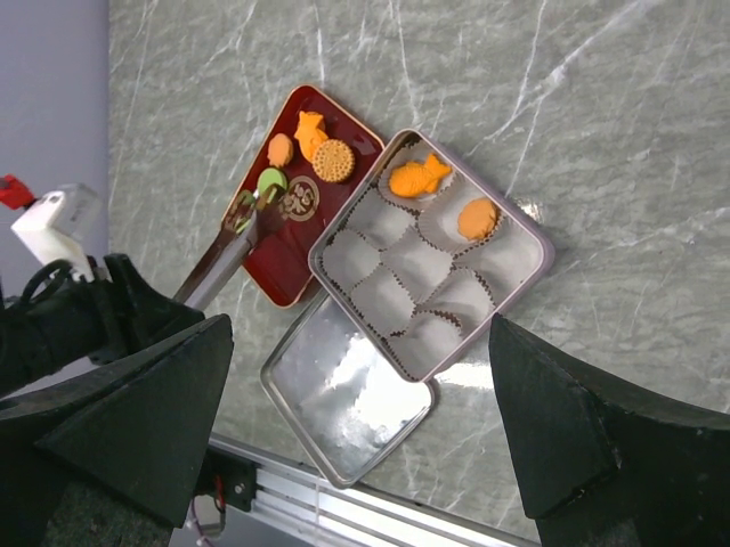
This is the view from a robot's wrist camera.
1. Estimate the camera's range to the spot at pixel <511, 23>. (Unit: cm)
42.1
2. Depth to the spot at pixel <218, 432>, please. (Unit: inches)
25.5
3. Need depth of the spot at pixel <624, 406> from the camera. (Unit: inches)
2.9
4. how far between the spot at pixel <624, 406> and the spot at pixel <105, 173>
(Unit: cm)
90.3
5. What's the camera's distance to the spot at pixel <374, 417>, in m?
0.508
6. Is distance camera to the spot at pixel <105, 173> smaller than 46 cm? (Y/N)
N
